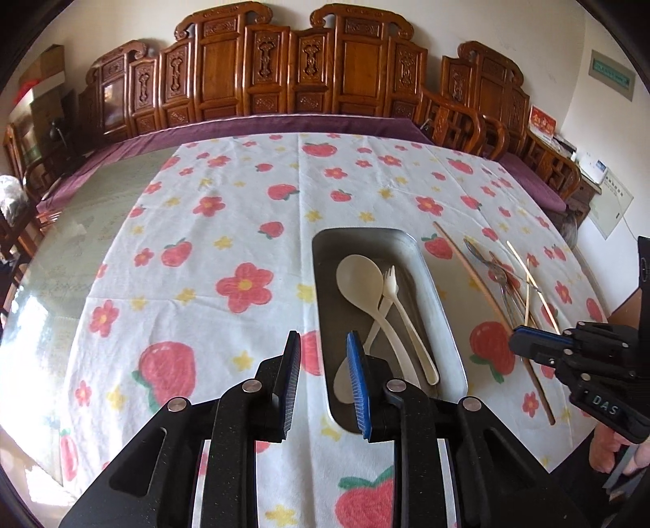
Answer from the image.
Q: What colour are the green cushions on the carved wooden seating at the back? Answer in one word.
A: Purple
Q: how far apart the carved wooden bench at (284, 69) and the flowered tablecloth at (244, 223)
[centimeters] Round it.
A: 107 cm.
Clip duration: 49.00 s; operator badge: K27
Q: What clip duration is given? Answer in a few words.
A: 49.00 s
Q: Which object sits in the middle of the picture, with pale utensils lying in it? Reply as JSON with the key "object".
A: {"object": "metal tray"}
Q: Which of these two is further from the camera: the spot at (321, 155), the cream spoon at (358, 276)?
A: The spot at (321, 155).
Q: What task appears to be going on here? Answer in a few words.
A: Sorting utensils into a tray
